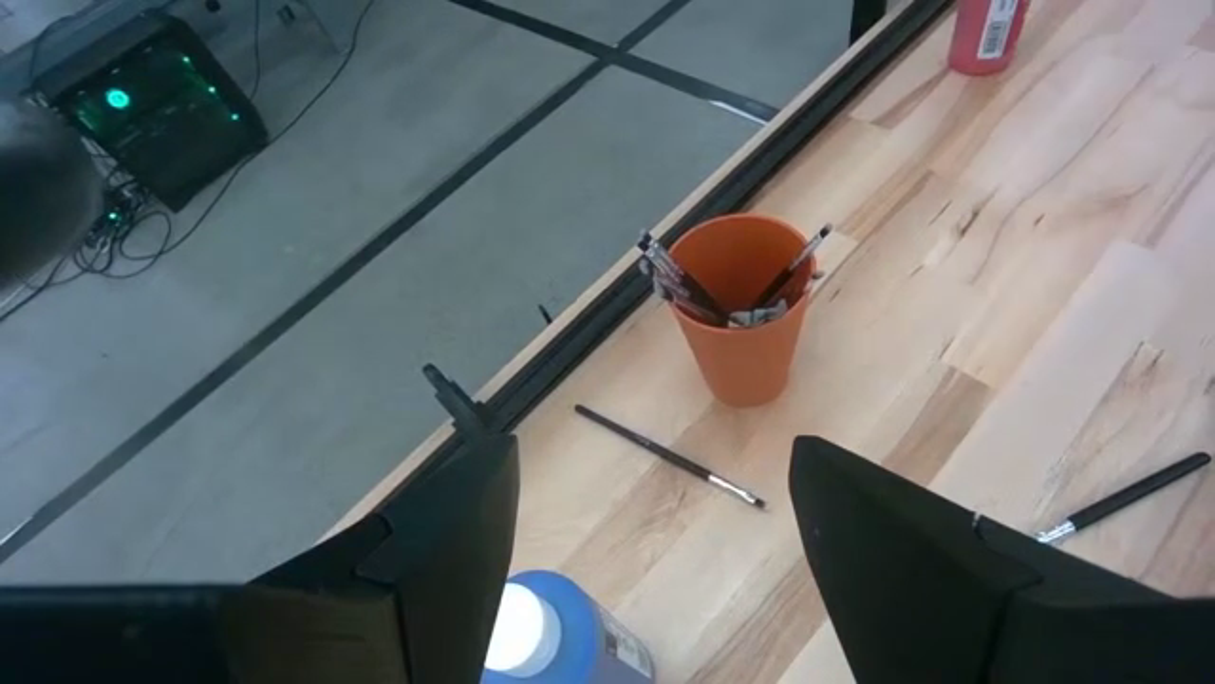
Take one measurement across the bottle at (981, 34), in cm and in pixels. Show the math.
Physical size ≈ 4.6 cm
Edge pixels: (956, 29), (1015, 41)
Apparent size = √((1015 - 956)² + (41 - 29)²) = 60 px
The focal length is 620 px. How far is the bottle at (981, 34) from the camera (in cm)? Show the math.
Distance = focal length × physical size / apparent size = 620 × 4.6 / 60 = 47.5 cm
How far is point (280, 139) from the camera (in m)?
2.448
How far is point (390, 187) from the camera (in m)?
2.108
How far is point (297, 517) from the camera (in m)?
1.459
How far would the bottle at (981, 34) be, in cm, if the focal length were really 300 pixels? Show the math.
Distance = focal length × physical size / apparent size = 300 × 4.6 / 60 = 23.0 cm
